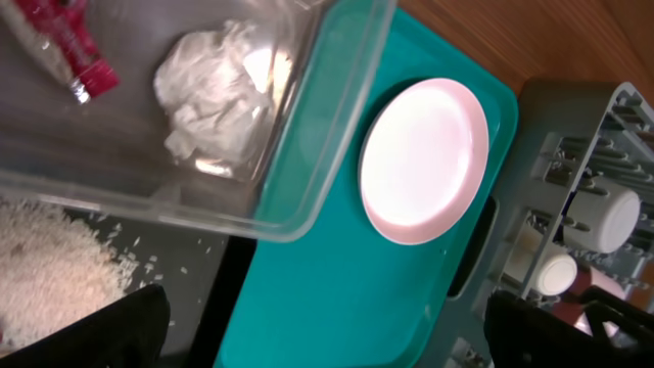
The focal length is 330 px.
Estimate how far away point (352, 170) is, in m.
0.346
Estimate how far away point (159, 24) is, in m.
0.232
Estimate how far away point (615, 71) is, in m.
0.543
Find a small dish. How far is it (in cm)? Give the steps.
Position in the image: (425, 144)
Edge pixels: (385, 236), (461, 84)
Apparent span = √((461 − 385)² + (236 − 84)²) = 170 px
Physical span ≈ 18.5 cm
Depth = focal length × physical span ÷ apparent span = 330 × 18.5 ÷ 170 = 35.9 cm
